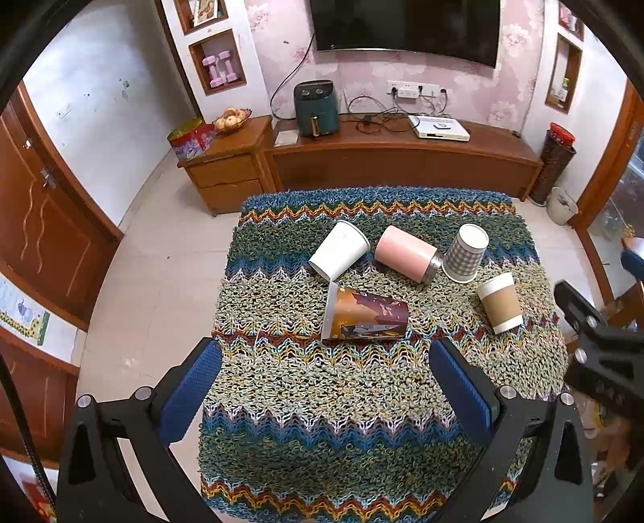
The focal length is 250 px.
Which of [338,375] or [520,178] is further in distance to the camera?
[520,178]

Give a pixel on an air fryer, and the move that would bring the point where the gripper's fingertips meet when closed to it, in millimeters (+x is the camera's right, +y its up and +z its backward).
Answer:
(316, 108), offset (-32, 833, -916)

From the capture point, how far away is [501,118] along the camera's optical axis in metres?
1.141

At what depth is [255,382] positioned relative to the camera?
1.128ft

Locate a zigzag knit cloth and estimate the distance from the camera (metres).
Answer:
(362, 402), 0.312 metres

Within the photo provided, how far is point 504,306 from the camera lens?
0.296m

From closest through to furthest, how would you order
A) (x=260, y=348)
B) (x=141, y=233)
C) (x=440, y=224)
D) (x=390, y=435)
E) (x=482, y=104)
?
(x=390, y=435)
(x=260, y=348)
(x=440, y=224)
(x=482, y=104)
(x=141, y=233)

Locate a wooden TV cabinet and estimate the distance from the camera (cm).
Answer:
[402,160], 119.3 cm

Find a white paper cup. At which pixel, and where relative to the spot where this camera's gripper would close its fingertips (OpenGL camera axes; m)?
(339,250), offset (0.025, 0.064, -0.250)

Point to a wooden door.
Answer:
(40, 225)

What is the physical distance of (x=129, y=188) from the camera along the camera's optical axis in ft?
5.379

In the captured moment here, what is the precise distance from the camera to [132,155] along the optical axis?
1585mm

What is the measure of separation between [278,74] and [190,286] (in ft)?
4.406

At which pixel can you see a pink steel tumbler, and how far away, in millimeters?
(407, 254), 364 millimeters

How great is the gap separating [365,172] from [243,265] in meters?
1.064

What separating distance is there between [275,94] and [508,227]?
1452mm

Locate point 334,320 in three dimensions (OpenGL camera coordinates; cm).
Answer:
(1.4, -6.4, -30.8)

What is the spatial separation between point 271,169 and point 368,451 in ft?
4.419

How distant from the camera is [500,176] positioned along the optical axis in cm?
116.7

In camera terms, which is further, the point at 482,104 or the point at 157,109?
the point at 157,109

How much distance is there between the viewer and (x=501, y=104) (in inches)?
41.43

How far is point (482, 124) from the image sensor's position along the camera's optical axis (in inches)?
48.26

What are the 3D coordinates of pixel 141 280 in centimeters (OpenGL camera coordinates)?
(-120.1, -7.7, -131.7)
